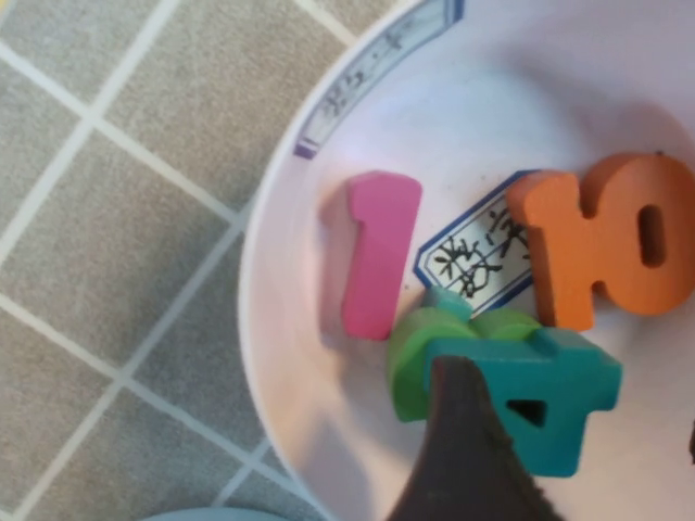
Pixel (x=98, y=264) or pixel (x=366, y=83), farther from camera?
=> pixel (x=98, y=264)
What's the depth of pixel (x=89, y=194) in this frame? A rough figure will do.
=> around 15 centimeters
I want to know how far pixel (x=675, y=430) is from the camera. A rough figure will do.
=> around 15 centimeters
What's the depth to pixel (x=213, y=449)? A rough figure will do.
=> around 16 centimeters
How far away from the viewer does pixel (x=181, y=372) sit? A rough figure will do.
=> around 16 centimeters
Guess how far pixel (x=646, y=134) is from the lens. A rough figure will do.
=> around 15 centimeters
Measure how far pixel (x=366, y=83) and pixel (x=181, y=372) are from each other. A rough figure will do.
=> around 8 centimeters
